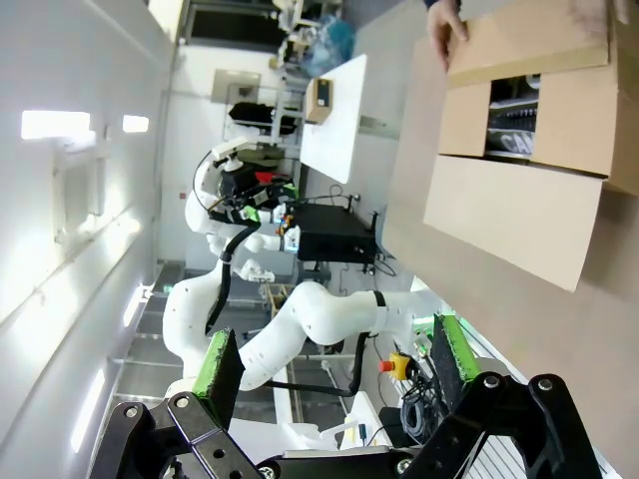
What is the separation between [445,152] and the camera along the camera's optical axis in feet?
1.878

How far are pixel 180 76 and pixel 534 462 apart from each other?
6268 millimetres

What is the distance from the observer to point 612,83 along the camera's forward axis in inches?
10.05

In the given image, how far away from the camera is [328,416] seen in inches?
133.60

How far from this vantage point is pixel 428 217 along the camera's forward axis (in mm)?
610

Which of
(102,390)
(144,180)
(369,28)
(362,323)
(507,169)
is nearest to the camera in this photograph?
(507,169)

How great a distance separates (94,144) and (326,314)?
2.943 metres

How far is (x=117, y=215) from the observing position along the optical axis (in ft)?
11.426

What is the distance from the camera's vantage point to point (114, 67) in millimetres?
2855

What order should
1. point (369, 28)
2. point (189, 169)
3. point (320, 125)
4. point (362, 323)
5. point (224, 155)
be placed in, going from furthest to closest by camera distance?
1. point (189, 169)
2. point (369, 28)
3. point (320, 125)
4. point (362, 323)
5. point (224, 155)

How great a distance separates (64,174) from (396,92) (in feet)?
8.830

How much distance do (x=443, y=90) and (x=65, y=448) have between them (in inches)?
119.28

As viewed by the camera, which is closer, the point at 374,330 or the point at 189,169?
the point at 374,330

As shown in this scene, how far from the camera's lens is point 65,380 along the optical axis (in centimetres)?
212.0

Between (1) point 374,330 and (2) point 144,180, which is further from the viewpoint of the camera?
(2) point 144,180

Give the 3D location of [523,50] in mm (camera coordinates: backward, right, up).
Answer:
(-378, 269, 260)

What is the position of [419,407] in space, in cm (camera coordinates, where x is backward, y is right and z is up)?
(-92.4, 27.9, -44.7)

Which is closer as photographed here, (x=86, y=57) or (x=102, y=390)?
(x=86, y=57)

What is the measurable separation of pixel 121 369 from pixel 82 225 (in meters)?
1.607

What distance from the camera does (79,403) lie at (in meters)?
2.280

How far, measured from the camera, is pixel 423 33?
233.7 cm

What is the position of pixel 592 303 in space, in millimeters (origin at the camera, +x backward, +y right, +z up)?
(-382, 359, -74)

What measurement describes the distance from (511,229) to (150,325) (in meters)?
4.469
